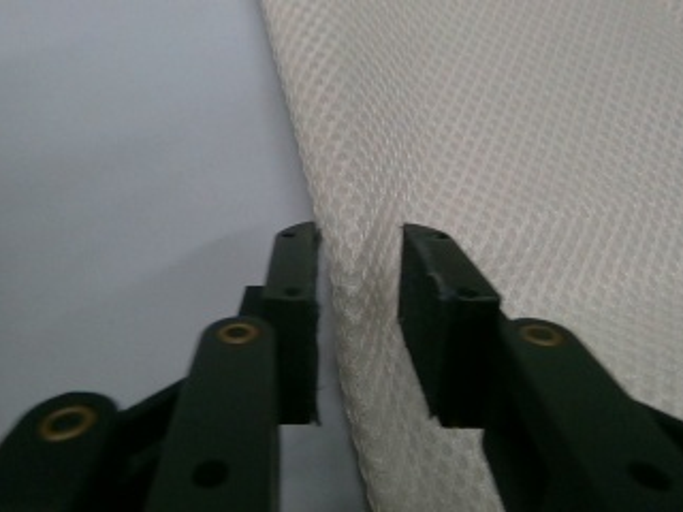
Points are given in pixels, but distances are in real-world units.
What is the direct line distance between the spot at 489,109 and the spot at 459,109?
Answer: Roughly 1 cm.
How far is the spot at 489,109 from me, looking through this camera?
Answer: Roughly 14 cm.
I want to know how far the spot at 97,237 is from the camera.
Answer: Roughly 12 cm.
